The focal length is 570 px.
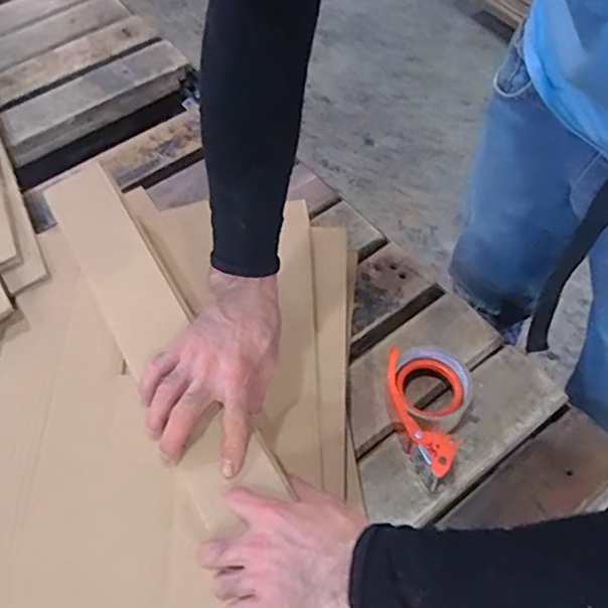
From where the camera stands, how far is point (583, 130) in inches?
20.19

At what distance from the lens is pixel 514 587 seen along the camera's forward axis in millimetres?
320

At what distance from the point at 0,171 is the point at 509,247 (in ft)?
2.244

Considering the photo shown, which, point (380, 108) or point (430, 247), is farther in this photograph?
point (380, 108)

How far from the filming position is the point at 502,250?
0.723m

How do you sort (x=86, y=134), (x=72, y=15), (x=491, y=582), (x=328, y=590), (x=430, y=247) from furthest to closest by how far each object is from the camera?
(x=430, y=247) > (x=72, y=15) > (x=86, y=134) > (x=328, y=590) > (x=491, y=582)

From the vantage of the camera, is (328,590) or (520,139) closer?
(328,590)

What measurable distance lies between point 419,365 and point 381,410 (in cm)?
6.5

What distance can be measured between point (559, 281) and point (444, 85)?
138.6cm

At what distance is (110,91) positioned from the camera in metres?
0.937

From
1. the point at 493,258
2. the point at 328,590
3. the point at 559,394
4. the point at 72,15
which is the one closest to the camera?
the point at 328,590

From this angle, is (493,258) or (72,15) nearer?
(493,258)

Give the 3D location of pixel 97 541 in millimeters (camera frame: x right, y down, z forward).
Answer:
(-193, 221, 533)

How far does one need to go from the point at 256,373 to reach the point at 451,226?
1060 millimetres

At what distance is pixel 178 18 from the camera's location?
200.4 cm

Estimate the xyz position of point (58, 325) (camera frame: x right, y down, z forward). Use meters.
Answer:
(-0.278, 0.025, 0.648)

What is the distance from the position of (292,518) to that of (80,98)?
794 millimetres

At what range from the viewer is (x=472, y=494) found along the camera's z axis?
0.607 metres

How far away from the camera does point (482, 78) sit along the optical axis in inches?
70.12

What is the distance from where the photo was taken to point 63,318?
0.653 meters

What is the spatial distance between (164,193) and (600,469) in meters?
0.643

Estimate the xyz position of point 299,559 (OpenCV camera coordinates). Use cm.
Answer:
(-0.3, 17.9, 40.2)

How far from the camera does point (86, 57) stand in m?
0.987
